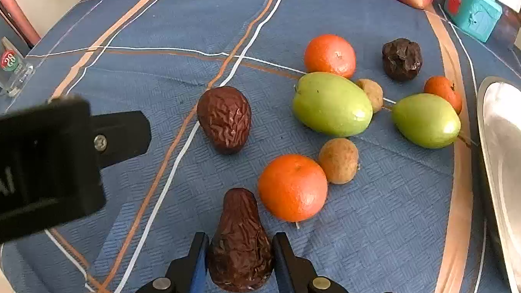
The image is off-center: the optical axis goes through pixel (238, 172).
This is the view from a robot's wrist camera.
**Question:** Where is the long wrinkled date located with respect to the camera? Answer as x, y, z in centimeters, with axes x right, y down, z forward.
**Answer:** (0.1, 3.2, 9.9)

